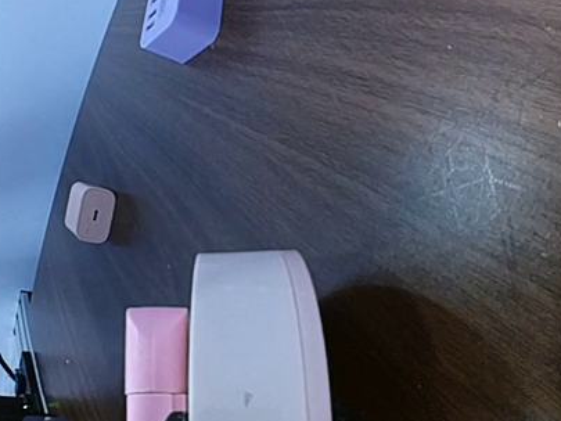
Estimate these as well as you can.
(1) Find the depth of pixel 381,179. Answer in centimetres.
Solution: I'd estimate 15.7 cm.
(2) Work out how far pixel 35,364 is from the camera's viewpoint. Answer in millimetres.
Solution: 505 mm or so.
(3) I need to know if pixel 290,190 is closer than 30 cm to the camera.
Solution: yep
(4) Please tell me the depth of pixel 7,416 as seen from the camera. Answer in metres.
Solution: About 0.225 m.
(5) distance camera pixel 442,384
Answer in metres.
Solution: I'd estimate 0.127 m.
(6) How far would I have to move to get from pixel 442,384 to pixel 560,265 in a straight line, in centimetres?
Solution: Around 4.8 cm, point to point.
